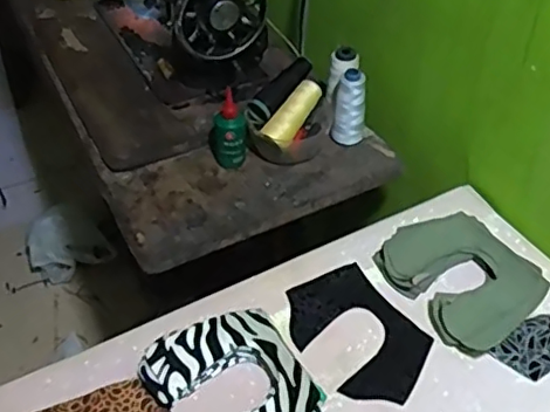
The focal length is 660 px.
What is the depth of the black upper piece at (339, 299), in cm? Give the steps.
Endpoints: (287, 290), (403, 404)
Physical size ≈ 17.4 cm
Size in the image = sqrt((403 - 287)^2 + (404 - 290)^2) = 163 px
Depth = focal length * physical size / size in the image = 660 * 17.4 / 163 = 70.5 cm
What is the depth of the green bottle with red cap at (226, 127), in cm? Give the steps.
Endpoints: (228, 87), (228, 169)
Physical size ≈ 11.0 cm
Size in the image = 169 - 87 = 82 px
Depth = focal length * physical size / size in the image = 660 * 11.0 / 82 = 88.5 cm
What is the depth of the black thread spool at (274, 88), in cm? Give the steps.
Endpoints: (307, 59), (248, 121)
Physical size ≈ 12.2 cm
Size in the image = sqrt((307 - 248)^2 + (121 - 59)^2) = 86 px
Depth = focal length * physical size / size in the image = 660 * 12.2 / 86 = 93.6 cm
